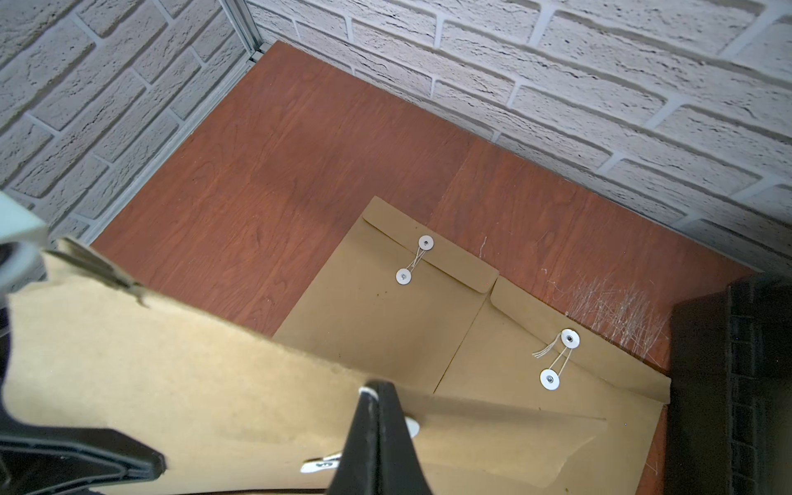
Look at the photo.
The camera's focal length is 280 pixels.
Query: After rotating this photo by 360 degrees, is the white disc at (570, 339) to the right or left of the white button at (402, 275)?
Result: right
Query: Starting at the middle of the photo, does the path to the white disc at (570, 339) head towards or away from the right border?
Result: towards
